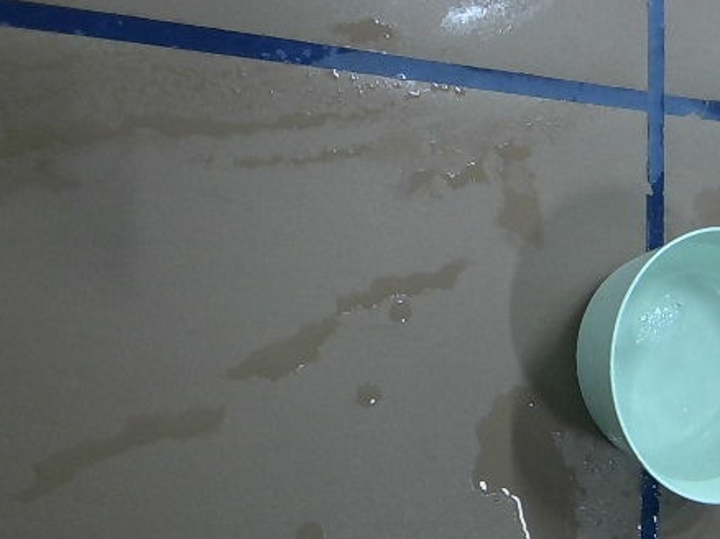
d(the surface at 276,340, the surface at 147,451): 63 mm
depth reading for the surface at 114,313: 295 mm
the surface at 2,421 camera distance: 283 mm
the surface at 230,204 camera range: 307 mm
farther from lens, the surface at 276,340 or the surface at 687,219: The surface at 687,219
